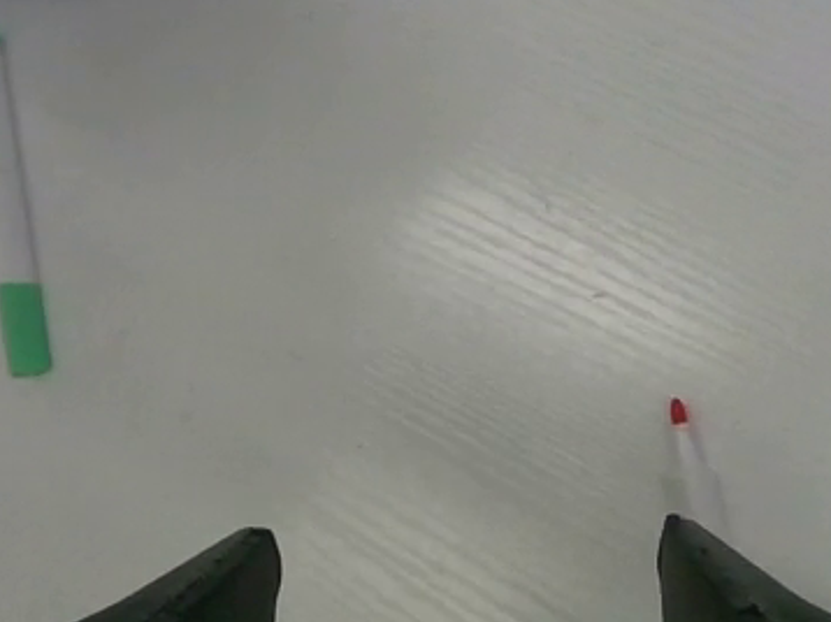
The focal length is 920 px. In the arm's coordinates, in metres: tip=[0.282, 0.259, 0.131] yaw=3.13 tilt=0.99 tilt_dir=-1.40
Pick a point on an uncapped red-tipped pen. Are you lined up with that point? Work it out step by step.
Uncapped red-tipped pen: pixel (685, 453)
Where the gripper would land if it went straight down: (590, 529)
Gap right in the image ≈ 0.027 m
Gap up in the image ≈ 0.019 m
Image right, in the arm's axes = (cos(yaw), sin(yaw)) = (cos(3.13), sin(3.13)) = (-1.000, 0.012)
Image up, in the arm's axes = (-sin(yaw), cos(yaw)) = (-0.012, -1.000)
Move = gap right × image right + gap up × image up = 0.027 × (-1.000, 0.012) + 0.019 × (-0.012, -1.000) = (-0.027, -0.019) m
New position = tip + move = (0.282, 0.259) + (-0.027, -0.019) = (0.255, 0.240) m
Length of the move = √((-0.027)² + (-0.019)²) = 0.033 m
Lined up (within 0.02 m)? 0.033 ≥ 0.02, so no
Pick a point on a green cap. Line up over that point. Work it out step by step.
Green cap: pixel (24, 330)
Where the gripper would land if it went straight down: (590, 529)
Gap right in the image ≈ -0.186 m
Gap up in the image ≈ 0.067 m
Image right, in the arm's axes = (cos(yaw), sin(yaw)) = (cos(3.13), sin(3.13)) = (-1.000, 0.012)
Image up, in the arm's axes = (-sin(yaw), cos(yaw)) = (-0.012, -1.000)
Move = gap right × image right + gap up × image up = -0.186 × (-1.000, 0.012) + 0.067 × (-0.012, -1.000) = (0.185, -0.069) m
New position = tip + move = (0.282, 0.259) + (0.185, -0.069) = (0.467, 0.190) m
Length of the move = √(0.185² + (-0.069)²) = 0.197 m
Lined up before the move (within 0.02 m)? 0.197 ≥ 0.02, so no
